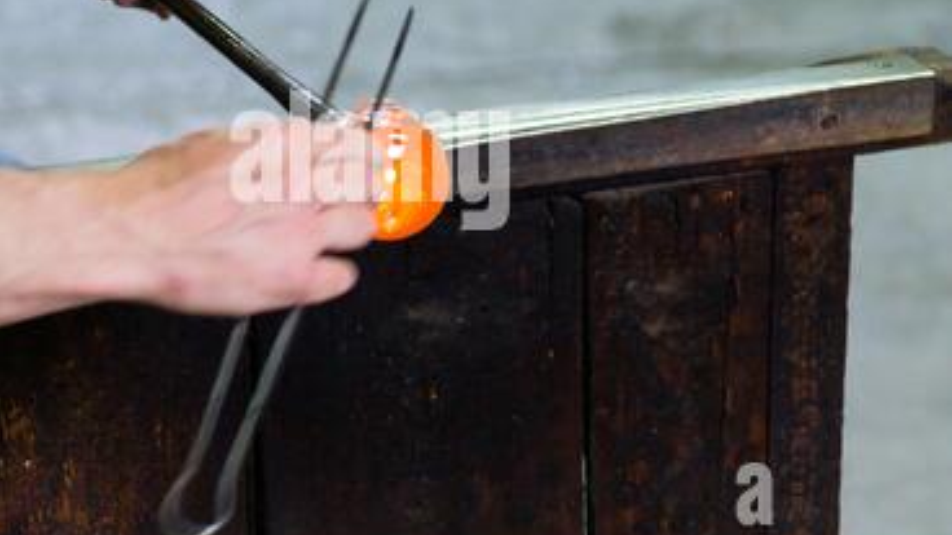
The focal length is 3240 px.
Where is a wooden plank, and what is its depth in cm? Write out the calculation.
Location: (717, 122)
Edges: (448, 143), (945, 96)
Apparent size = sqrt((945 - 448)**2 + (143 - 96)**2) = 499 px
Physical size ~ 31.6 cm
Distance from the camera = focal length * physical size / apparent size = 3240 * 31.6 / 499 = 205.2 cm
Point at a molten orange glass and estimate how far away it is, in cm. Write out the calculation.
Location: (410, 174)
Edges: (402, 109), (410, 236)
Apparent size = sqrt((410 - 402)**2 + (236 - 109)**2) = 127 px
Physical size ~ 7.0 cm
Distance from the camera = focal length * physical size / apparent size = 3240 * 7.0 / 127 = 178.6 cm
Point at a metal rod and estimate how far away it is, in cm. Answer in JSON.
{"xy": [223, 32], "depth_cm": 195.8}
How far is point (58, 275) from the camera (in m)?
1.708
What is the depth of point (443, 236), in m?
2.042
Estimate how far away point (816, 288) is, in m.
2.105
